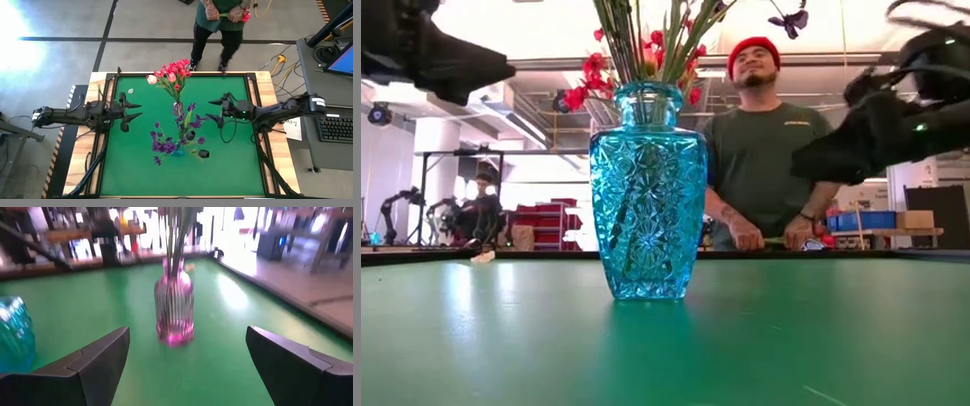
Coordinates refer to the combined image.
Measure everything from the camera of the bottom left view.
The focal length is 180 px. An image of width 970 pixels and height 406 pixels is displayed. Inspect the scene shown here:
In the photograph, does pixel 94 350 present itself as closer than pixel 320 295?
Yes

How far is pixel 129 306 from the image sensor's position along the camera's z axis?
0.402 metres

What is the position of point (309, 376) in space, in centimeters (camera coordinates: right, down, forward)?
(4.8, 2.5, 6.3)

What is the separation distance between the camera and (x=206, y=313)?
14.48 inches

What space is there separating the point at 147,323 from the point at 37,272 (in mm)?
484

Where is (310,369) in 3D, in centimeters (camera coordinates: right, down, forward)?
(4.8, 2.3, 6.2)

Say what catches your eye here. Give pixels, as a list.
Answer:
- pink ribbed glass vase (174, 312)

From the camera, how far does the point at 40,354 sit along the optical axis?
0.280m

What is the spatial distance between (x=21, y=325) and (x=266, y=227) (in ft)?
13.099

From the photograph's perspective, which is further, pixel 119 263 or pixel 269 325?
pixel 119 263

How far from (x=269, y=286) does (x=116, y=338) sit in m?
0.439

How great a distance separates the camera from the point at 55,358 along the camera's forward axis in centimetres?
27.2

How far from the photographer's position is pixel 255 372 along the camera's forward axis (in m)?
0.240

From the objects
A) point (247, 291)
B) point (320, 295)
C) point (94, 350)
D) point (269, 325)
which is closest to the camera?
point (94, 350)

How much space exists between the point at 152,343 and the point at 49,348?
6.74 inches

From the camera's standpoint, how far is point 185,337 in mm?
290

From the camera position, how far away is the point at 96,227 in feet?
1.823

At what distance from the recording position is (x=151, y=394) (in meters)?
0.216
